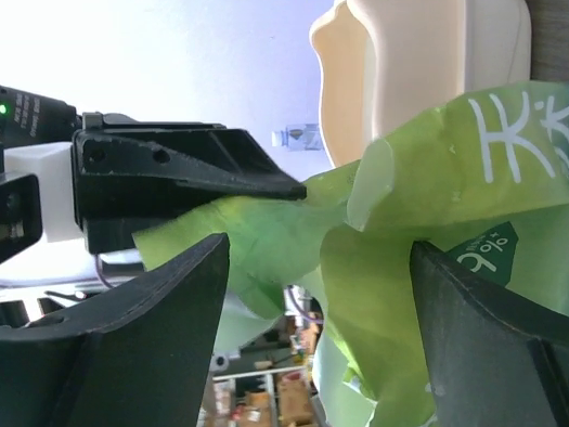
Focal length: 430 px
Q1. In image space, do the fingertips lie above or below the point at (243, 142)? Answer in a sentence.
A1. The fingertips appear below the point at (243, 142) in the 2D image.

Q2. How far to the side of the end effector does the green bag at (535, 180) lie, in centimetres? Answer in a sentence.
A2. Centering the tool tip on the green bag at (535, 180) calls for a sideways translation of 7.5 cm right.

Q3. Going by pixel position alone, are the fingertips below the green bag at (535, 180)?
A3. Yes.

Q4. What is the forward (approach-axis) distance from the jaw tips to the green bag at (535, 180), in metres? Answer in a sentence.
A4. Only counting the approach direction, the green bag at (535, 180) is forward of the fingertip plane by 0.016 m.

